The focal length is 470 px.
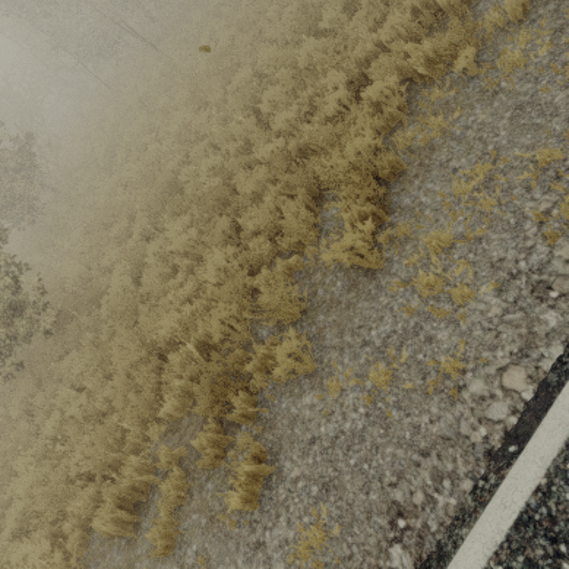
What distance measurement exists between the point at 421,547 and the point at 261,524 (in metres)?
1.56

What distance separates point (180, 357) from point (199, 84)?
871cm

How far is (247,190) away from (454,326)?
13.0 feet

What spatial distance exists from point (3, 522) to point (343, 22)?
10.3 metres

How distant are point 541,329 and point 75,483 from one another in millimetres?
6605

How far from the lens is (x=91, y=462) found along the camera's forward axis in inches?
258

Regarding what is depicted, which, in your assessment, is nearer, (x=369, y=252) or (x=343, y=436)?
(x=343, y=436)

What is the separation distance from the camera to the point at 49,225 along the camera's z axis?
1602cm

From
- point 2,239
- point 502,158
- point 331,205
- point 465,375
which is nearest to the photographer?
point 465,375

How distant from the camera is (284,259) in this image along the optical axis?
20.6ft

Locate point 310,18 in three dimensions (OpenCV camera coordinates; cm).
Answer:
(53, -537, 884)

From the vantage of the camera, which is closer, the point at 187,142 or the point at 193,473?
the point at 193,473

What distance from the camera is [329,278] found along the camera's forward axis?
214 inches

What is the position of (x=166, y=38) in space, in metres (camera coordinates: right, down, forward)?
(-5.06, -10.52, 18.28)

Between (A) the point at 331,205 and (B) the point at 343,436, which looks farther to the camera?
(A) the point at 331,205

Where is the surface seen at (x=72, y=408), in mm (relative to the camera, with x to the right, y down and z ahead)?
(-3483, 1981, 7675)

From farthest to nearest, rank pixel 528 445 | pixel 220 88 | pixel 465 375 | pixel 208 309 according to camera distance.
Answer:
pixel 220 88
pixel 208 309
pixel 465 375
pixel 528 445

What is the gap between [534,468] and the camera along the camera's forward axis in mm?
3236

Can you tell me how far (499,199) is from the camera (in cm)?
441

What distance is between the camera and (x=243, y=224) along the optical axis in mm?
7086

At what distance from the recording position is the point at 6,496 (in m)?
8.08

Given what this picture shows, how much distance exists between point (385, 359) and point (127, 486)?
3478 mm

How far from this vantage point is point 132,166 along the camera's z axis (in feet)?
37.7
